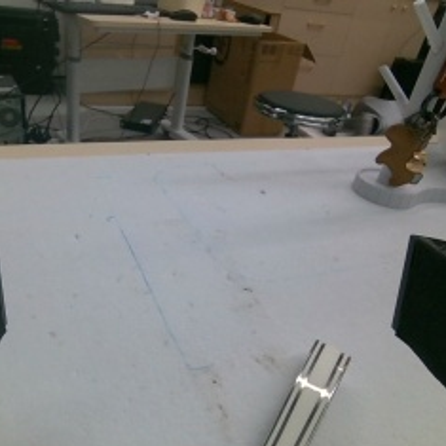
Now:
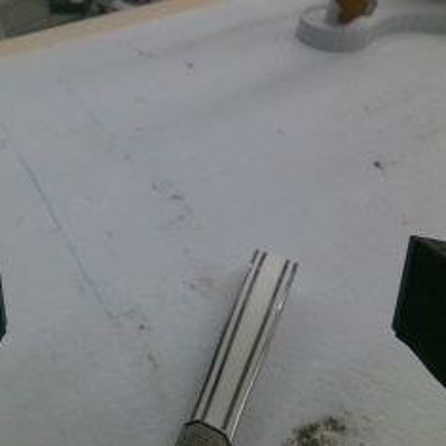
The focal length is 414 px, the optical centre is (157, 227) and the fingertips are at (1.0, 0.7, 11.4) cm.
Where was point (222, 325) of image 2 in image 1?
[282, 395]
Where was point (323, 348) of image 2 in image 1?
[368, 435]
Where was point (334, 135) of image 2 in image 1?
[382, 270]
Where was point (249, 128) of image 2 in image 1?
[310, 249]
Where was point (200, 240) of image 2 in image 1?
[265, 326]
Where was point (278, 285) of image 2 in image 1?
[333, 372]
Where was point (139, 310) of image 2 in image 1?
[213, 368]
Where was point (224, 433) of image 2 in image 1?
out of view
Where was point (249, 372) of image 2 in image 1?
[306, 434]
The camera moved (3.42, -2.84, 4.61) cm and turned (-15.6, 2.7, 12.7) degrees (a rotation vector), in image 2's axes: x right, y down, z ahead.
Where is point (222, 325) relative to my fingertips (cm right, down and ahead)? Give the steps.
Same point in image 1: (282, 395)
Lens distortion: small
Corrected for the turn = (282, 395) rotated by (15.6, -2.7, -12.7) degrees = (274, 247)
Parallax in y = 247 - 325 = -78 px
Pixels from centre = 247 - 227 = 20 px
Depth = (focal length * move down - pixels from centre * move ahead) / parallax = (414 * (-2.84) - 20 * 4.61) / (-78) = (-1175.76 - 92.2) / (-78) = -1267.96 / (-78) = 16.3 cm
Right of the camera = (x - centre x) * depth / focal length = (222 - 157) * 16.3 / 414 = 2.6 cm
Down from the camera = (y - centre y) * depth / focal length = (325 - 227) * 16.3 / 414 = 3.9 cm
From the fingertips = (right, down, depth) - fingertips = (2.6, 3.9, 16.3) - (1.0, 0.7, 11.4) = (1.6, 3.2, 4.9) cm
Would the fingertips close on that exact spot? no
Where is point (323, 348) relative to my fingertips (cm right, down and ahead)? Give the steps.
Same point in image 1: (368, 435)
Lens distortion: small
Corrected for the turn = (368, 435) rotated by (15.6, -2.7, -12.7) degrees = (354, 263)
Parallax in y = 263 - 348 = -85 px
Pixels from centre = 263 - 227 = 36 px
Depth = (focal length * move down - pixels from centre * move ahead) / parallax = (414 * (-2.84) - 36 * 4.61) / (-85) = (-1175.76 - 165.96) / (-85) = -1341.72 / (-85) = 15.8 cm
Right of the camera = (x - centre x) * depth / focal length = (323 - 157) * 15.8 / 414 = 6.3 cm
Down from the camera = (y - centre y) * depth / focal length = (348 - 227) * 15.8 / 414 = 4.6 cm
From the fingertips = (right, down, depth) - fingertips = (6.3, 4.6, 15.8) - (1.0, 0.7, 11.4) = (5.3, 3.9, 4.4) cm
Would the fingertips close on that exact spot? no
